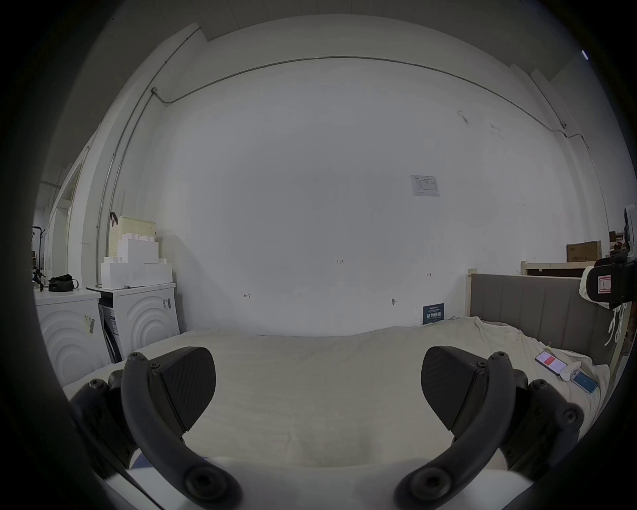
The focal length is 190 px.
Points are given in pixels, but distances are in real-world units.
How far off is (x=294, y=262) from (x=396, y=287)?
27.15 inches

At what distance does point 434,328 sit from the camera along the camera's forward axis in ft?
3.174

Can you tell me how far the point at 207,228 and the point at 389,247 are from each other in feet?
4.354

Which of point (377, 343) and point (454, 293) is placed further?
point (454, 293)

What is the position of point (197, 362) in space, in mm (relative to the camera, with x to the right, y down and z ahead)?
(-55, 49, 65)

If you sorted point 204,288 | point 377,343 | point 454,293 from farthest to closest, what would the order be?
point 204,288 → point 454,293 → point 377,343

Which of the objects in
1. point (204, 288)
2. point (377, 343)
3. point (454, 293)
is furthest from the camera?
point (204, 288)

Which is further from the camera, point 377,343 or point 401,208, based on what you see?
point 401,208

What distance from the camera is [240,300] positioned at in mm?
1215

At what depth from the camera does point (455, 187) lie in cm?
115.1

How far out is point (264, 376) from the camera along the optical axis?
63.2 centimetres

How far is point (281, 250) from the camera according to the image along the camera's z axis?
121.4cm

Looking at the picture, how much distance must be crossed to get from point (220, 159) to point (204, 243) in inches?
27.75

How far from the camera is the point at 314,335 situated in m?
1.164

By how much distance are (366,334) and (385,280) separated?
1.202ft

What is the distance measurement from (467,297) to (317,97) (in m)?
2.017

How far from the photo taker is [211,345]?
884 millimetres

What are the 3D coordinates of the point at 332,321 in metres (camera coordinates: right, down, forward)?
(0.085, 0.425, 1.165)

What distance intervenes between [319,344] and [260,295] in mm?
517

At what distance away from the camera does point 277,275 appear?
3.961ft

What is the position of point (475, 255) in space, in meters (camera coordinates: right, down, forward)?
(1.198, 0.001, 1.119)

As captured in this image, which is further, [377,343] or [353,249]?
[353,249]

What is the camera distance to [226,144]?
1297 mm
